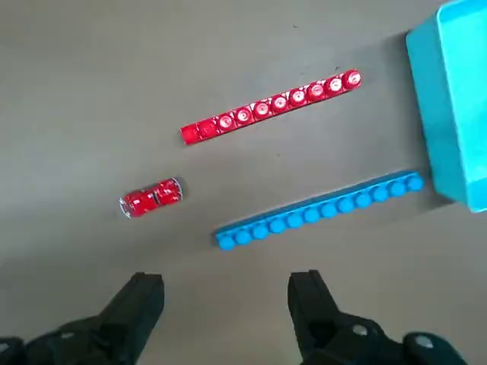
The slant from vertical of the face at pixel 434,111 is 5°.
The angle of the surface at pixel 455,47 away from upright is 90°.
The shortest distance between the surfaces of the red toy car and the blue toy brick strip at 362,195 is 0.088 m.
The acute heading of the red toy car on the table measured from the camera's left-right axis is 20°.
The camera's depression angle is 80°.
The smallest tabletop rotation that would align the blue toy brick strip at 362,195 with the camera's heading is 77°.
